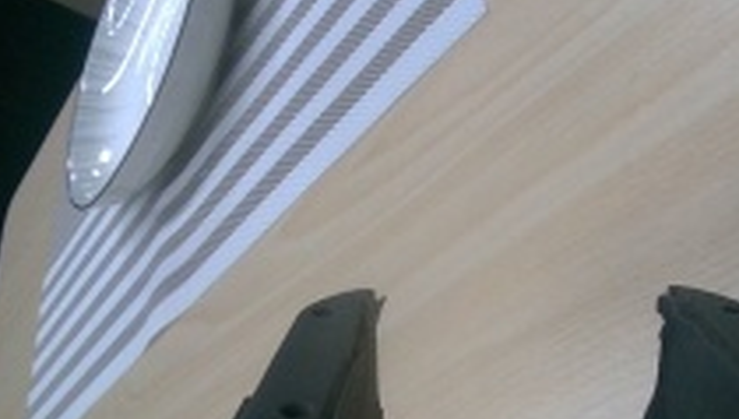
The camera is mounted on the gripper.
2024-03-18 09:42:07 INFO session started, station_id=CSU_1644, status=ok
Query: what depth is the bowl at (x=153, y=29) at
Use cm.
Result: 46.2 cm
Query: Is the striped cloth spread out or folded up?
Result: The striped cloth is spread out on the table.
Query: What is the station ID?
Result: CSU_1644
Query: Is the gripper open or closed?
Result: It's open
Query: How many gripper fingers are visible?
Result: Two
